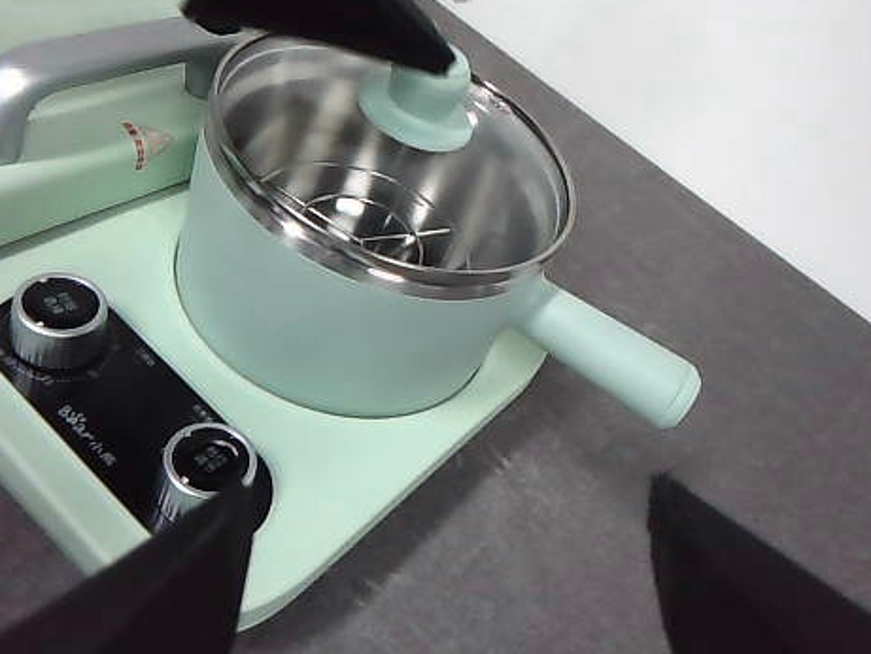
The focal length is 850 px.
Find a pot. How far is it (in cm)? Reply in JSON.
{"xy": [318, 182], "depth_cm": 40.4}
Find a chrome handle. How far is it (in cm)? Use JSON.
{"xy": [21, 78], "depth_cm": 32.4}
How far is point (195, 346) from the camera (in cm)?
35.7
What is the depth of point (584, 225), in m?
0.637
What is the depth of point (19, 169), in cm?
33.9
